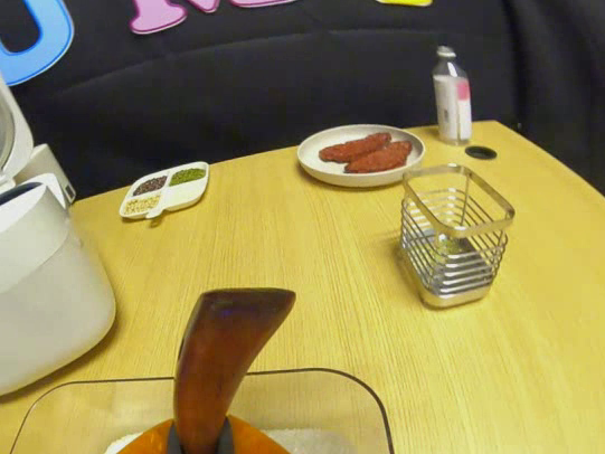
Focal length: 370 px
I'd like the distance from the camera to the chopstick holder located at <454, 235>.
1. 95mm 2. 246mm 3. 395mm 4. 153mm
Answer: 2.
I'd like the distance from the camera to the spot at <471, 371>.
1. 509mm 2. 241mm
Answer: 2.
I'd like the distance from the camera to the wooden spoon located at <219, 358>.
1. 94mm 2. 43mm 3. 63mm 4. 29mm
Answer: 1.
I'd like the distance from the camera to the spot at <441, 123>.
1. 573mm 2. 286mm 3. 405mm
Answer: 1.
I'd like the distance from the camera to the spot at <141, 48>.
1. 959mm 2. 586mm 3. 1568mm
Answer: 2.
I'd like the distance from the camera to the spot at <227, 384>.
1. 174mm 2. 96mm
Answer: 2.
